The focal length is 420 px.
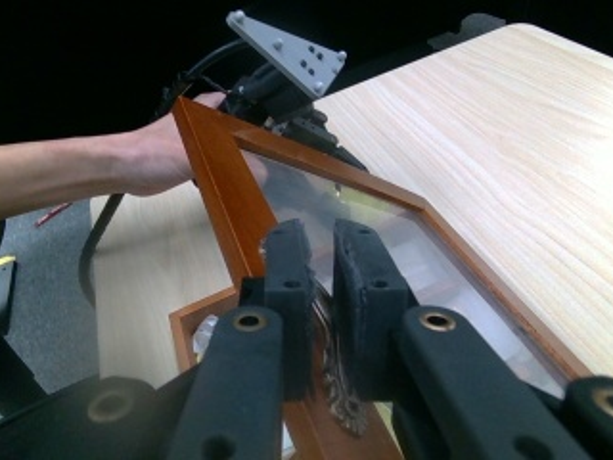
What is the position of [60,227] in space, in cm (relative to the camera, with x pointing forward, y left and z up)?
(153.0, 94.1, 1.1)

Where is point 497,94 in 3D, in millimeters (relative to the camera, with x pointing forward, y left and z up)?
(470, -209, 149)

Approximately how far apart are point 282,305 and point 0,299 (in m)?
1.626

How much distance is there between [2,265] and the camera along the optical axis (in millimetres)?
1437

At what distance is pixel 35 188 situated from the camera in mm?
318

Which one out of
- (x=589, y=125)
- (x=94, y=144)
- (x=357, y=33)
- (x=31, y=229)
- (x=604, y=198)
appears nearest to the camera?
(x=94, y=144)

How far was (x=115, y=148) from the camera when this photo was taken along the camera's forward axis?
0.314 metres

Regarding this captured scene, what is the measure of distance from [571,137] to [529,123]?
0.132 feet

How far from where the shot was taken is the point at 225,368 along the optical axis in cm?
6.0

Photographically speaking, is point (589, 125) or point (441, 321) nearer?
point (441, 321)

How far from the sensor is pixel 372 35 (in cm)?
92.8

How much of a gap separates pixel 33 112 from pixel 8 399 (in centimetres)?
48.3

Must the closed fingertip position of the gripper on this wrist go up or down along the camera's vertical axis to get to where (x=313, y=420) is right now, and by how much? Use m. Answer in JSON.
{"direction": "down", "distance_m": 0.032}

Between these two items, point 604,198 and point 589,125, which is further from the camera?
point 589,125

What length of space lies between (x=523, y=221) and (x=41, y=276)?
1.510m

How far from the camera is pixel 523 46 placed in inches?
20.60

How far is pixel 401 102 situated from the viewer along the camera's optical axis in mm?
493

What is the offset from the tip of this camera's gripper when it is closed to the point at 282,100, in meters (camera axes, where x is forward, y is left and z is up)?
(0.172, 0.018, 0.095)

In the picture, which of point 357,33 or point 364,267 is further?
point 357,33

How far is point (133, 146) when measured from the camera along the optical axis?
0.314 m

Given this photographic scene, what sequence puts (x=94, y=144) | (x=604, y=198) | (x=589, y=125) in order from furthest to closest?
(x=589, y=125) > (x=604, y=198) > (x=94, y=144)

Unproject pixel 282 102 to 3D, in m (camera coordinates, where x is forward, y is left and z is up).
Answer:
(0.285, 0.017, 0.088)

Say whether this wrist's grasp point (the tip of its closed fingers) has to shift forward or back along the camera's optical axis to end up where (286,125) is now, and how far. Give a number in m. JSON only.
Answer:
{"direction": "forward", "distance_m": 0.205}

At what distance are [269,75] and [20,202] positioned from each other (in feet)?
0.749

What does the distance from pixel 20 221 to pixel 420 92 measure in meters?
1.702

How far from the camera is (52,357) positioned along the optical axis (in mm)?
1158

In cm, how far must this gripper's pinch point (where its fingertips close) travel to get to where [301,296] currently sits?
3.5
